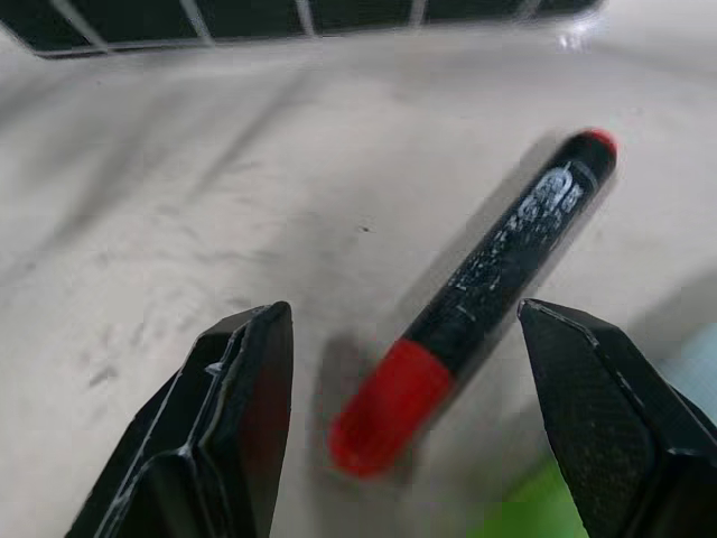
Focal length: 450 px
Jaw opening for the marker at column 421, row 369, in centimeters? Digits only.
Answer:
1.7
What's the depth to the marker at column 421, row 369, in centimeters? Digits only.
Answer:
10.6
